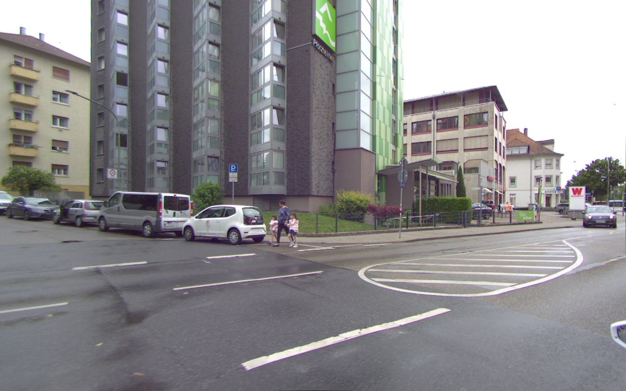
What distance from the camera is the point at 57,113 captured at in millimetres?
40675

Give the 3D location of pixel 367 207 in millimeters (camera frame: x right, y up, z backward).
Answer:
(2936, -501, -17997)

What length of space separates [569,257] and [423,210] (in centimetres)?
1674

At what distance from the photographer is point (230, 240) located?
40.0ft

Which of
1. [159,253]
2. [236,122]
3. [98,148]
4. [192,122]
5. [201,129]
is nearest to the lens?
[159,253]

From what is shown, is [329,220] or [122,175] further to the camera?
[122,175]

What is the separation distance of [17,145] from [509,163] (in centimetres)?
8263

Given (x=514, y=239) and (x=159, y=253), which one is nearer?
(x=159, y=253)

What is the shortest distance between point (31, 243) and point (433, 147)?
45513 mm

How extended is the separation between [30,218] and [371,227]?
2068cm

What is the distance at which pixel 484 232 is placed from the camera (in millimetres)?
16369

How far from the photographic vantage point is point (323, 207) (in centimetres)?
1986

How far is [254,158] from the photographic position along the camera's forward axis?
69.4 ft

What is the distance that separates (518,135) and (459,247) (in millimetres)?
74707

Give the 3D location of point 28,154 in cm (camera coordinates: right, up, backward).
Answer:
(-3402, 496, -3811)

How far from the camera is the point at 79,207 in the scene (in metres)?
17.3

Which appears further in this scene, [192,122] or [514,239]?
[192,122]

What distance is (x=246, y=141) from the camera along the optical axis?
22017mm

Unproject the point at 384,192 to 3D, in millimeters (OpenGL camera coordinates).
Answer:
(5699, 416, -26291)

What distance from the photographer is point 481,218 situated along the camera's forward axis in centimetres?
2463

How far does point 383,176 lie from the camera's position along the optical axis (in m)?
26.3

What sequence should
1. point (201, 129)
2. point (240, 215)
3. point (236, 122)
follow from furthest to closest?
point (201, 129) > point (236, 122) > point (240, 215)

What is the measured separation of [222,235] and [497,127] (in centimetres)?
5003
